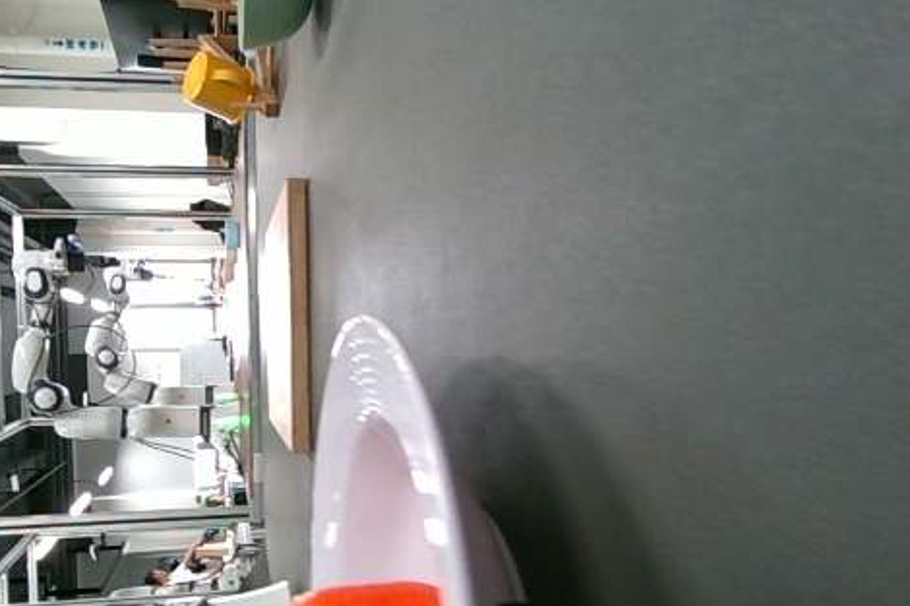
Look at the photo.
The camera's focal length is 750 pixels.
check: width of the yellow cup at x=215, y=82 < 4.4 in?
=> Yes.
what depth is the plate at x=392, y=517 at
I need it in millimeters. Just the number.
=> 268
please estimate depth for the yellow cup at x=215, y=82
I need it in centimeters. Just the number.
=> 92.8
